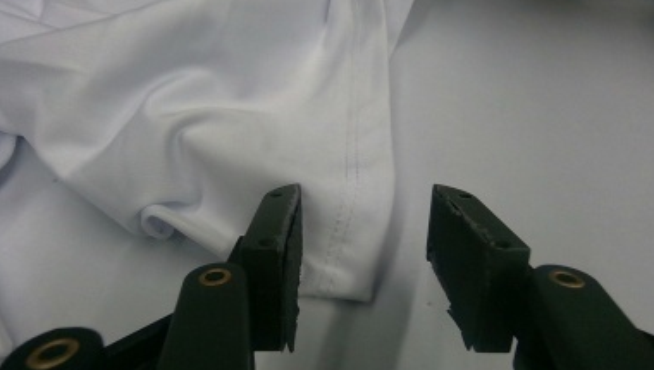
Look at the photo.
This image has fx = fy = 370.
- How far off is the point at x=233, y=296 from whoever took this picture?
- 6 cm, roughly.
- Camera distance of the point at x=462, y=162?
- I'd say 15 cm.
- Can you see whether the point at x=438, y=331 or the point at x=76, y=18 is farther from the camera?
- It would be the point at x=76, y=18.
- Estimate the distance from the camera to the point at x=417, y=23.
- The point at x=417, y=23 sits about 19 cm away.
- distance camera the point at x=646, y=327
- Around 12 cm.
